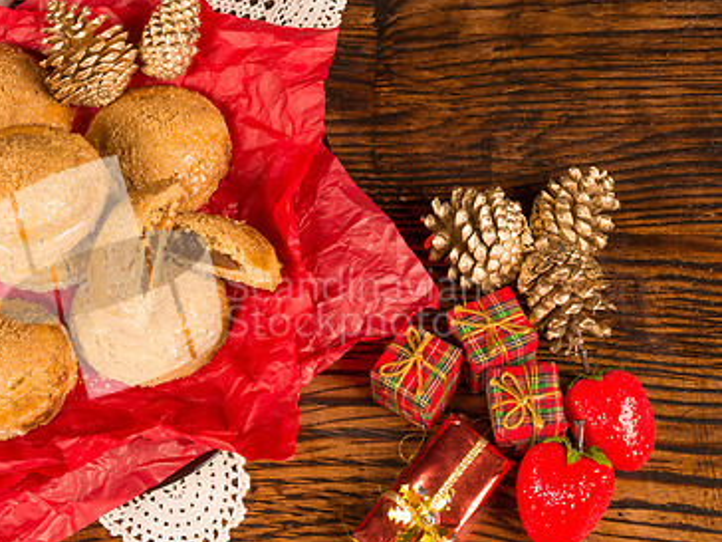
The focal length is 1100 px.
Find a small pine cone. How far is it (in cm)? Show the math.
Location: (564, 294)
Opposite edges: (550, 243), (578, 350)
Size in pixels = sqrt((578 - 550)**2 + (350 - 243)**2) = 111 px
Real size ~ 4.9 cm
Distance = focal length * real size / size in pixels = 1100 * 4.9 / 111 = 48.6 cm
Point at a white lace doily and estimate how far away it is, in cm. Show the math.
Location: (185, 513)
Opposite edges: (123, 541), (248, 481)
Size in pixels = sqrt((248 - 123)**2 + (541 - 481)**2) = 139 px
Real size ~ 6.1 cm
Distance = focal length * real size / size in pixels = 1100 * 6.1 / 139 = 48.3 cm
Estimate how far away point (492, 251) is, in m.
0.49
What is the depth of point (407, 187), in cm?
52.3
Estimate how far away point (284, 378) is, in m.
0.47
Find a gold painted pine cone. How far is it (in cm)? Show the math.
Location: (479, 237)
Opposite edges: (433, 199), (516, 274)
Size in pixels = sqrt((516 - 433)**2 + (274 - 199)**2) = 112 px
Real size ~ 5.0 cm
Distance = focal length * real size / size in pixels = 1100 * 5.0 / 112 = 49.1 cm
